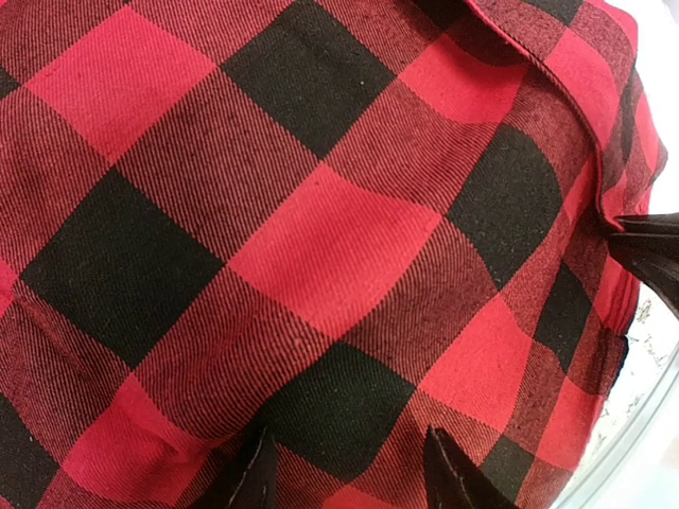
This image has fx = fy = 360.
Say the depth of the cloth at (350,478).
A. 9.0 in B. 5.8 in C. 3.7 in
C

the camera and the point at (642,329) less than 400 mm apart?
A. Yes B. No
A

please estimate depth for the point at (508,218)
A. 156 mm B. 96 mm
B

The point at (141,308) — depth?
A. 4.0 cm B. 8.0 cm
B

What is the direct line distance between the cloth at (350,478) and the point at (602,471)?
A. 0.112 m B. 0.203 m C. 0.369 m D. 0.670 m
B

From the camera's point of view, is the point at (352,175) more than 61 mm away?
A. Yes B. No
A

